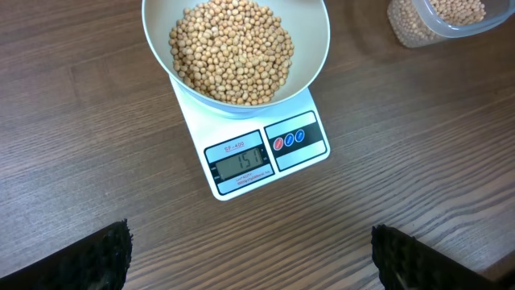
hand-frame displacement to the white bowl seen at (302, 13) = 1.9 in right, 3.0 in up and 9.4 in forward.
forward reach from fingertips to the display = 7.5 in.
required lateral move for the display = Left.
